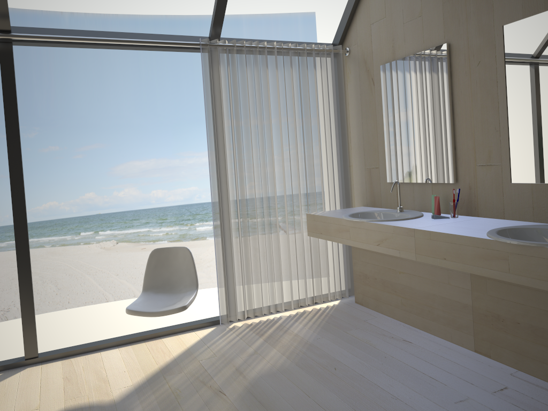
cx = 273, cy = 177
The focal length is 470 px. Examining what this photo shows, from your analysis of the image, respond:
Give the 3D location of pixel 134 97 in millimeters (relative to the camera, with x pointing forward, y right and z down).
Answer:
(13134, -3865, -2202)

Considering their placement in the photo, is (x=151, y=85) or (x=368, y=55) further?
(x=151, y=85)

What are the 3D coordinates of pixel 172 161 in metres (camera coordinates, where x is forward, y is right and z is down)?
(13.43, -2.88, -0.43)

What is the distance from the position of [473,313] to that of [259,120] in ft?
6.41

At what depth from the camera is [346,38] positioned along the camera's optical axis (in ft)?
12.9

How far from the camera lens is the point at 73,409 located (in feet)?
7.91

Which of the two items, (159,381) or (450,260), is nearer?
(450,260)

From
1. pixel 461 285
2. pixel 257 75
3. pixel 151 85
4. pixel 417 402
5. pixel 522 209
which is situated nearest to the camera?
pixel 417 402

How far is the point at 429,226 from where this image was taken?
2.60 metres

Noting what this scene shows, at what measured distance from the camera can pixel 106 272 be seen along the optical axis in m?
12.9

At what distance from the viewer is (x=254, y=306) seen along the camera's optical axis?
3.60m

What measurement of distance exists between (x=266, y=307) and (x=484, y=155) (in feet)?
6.25

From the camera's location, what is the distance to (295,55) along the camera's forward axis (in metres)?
3.71

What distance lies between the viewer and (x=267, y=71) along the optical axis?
3.59 metres

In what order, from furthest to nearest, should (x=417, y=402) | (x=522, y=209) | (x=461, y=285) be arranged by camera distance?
(x=461, y=285) → (x=522, y=209) → (x=417, y=402)

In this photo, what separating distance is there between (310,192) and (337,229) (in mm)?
595

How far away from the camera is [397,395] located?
7.63 feet

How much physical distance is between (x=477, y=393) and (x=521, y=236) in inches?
31.1

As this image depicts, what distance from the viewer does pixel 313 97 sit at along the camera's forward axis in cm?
379

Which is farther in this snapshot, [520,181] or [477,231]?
[520,181]

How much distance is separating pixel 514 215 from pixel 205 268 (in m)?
11.8

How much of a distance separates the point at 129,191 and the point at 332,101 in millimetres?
10323

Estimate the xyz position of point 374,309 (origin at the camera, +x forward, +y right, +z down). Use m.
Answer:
(3.62, 0.77, 1.01)
